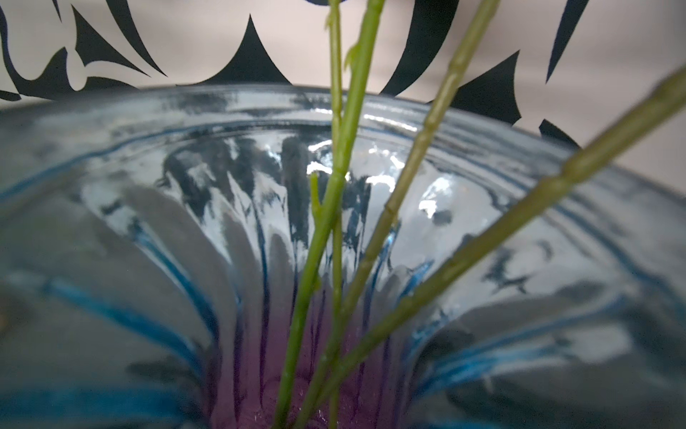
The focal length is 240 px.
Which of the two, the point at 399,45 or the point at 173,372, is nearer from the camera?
the point at 173,372

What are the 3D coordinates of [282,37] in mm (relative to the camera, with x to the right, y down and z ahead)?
(-47, -174, 247)

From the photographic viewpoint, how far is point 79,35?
31.7 centimetres

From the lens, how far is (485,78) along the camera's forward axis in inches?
8.46

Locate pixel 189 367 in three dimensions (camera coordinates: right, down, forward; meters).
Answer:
(-0.047, 0.047, 0.080)

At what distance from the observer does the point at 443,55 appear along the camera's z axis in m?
0.21

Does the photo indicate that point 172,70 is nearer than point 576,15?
No

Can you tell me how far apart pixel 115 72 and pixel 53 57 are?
11.1cm

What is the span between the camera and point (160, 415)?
67mm

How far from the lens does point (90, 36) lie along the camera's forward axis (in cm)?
31.3

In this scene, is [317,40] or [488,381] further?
[317,40]

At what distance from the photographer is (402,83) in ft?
0.77

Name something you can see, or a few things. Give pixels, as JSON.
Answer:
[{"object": "blue-purple vase", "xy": [148, 260]}]

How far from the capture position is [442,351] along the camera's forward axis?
11.7 cm

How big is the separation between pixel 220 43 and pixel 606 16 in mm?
341

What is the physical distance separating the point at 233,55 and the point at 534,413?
0.35 metres

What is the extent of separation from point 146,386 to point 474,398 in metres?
0.10

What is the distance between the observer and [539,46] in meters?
0.20
